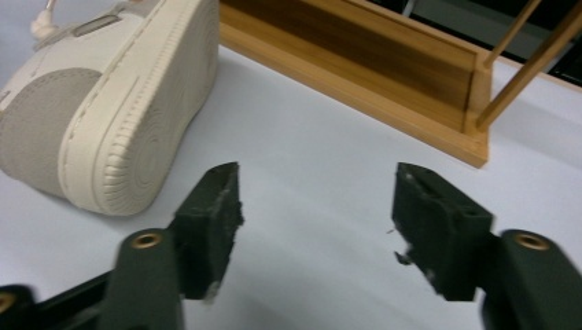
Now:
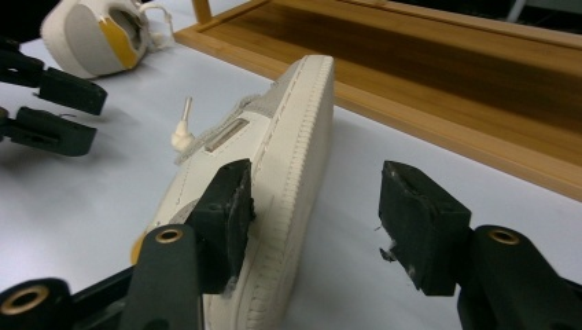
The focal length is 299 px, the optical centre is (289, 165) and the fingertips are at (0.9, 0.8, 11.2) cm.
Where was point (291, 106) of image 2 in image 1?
[166, 10]
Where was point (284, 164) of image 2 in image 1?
[153, 55]
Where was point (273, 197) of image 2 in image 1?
[138, 77]
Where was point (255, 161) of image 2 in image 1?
[124, 49]
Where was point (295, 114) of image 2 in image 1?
[169, 17]
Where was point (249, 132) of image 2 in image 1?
[120, 27]
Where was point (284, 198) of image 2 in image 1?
[149, 81]
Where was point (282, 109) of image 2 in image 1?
[156, 11]
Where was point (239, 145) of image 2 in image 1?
[108, 35]
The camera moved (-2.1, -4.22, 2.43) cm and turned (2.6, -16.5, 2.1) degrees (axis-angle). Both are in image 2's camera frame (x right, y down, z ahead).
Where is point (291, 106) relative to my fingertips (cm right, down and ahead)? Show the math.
In image 1: (166, 10)
Lens distortion: small
Without the rotation = (166, 10) rotated by (-2.6, 16.5, -2.1) degrees = (255, 40)
Disparity in y = 40 - 106 = -66 px
Pixels from centre = 40 - 165 = -125 px
Depth = (focal length * move down - pixels from centre * move ahead) / disparity = (299 * (-4.22) - (-125) * 2.43) / (-66) = (-1261.78 - (-303.75)) / (-66) = -958.03 / (-66) = 14.5 cm
Right of the camera = (x - centre x) * depth / focal length = (291 - 289) * 14.5 / 299 = 0.1 cm
Down from the camera = (y - centre y) * depth / focal length = (106 - 165) * 14.5 / 299 = -2.9 cm
From the fingertips = (right, down, depth) - fingertips = (0.1, -2.9, 14.5) - (0.9, 0.8, 11.2) = (-0.8, -3.7, 3.3) cm
Between the fingers? no
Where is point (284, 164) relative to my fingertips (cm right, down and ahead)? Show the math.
In image 1: (153, 55)
Lens distortion: small
Without the rotation = (153, 55) rotated by (-2.6, 16.5, -2.1) degrees = (245, 82)
Disparity in y = 82 - 164 = -82 px
Pixels from centre = 82 - 165 = -83 px
Depth = (focal length * move down - pixels from centre * move ahead) / disparity = (299 * (-4.22) - (-83) * 2.43) / (-82) = (-1261.78 - (-201.69)) / (-82) = -1060.09 / (-82) = 12.9 cm
Right of the camera = (x - centre x) * depth / focal length = (284 - 289) * 12.9 / 299 = -0.2 cm
Down from the camera = (y - centre y) * depth / focal length = (164 - 165) * 12.9 / 299 = 0.0 cm
From the fingertips = (right, down, depth) - fingertips = (-0.2, 0.0, 12.9) - (0.9, 0.8, 11.2) = (-1.1, -0.8, 1.7) cm
Between the fingers? no
